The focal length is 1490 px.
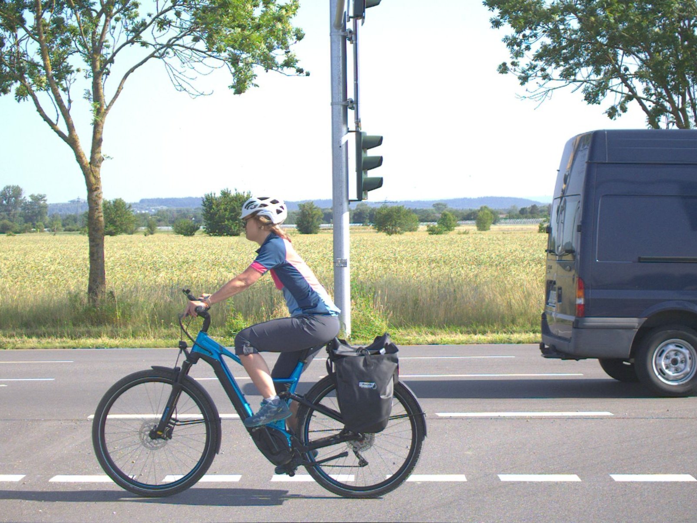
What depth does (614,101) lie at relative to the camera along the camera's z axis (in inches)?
1493

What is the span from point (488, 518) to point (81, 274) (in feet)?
115

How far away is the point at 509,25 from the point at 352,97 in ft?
37.1

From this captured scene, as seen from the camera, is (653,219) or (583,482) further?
(653,219)

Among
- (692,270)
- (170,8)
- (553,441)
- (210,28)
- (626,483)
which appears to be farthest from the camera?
(210,28)

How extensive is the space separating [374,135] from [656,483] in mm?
16172

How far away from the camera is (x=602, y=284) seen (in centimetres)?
1419

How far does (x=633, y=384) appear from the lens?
14.2m

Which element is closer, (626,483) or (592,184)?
(626,483)

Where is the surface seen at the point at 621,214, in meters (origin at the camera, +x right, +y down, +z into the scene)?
(2.61, -0.45, 14.30)

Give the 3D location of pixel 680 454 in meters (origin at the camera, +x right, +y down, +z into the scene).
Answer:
(2.32, 1.34, 10.48)

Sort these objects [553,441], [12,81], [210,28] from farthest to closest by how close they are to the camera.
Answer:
[12,81]
[210,28]
[553,441]

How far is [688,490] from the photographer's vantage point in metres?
8.89

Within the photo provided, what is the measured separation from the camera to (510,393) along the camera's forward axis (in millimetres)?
14979

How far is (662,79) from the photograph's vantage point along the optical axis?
3285 cm

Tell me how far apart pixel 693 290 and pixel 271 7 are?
2297 cm

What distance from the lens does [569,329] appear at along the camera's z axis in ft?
46.5

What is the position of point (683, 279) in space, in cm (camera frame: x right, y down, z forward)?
(318, 17, 1422)

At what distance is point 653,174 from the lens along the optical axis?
14.3 m

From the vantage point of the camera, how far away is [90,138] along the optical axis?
32911mm

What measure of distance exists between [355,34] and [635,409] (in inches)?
503

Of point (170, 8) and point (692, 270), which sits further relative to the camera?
point (170, 8)

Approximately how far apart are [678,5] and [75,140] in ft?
43.8
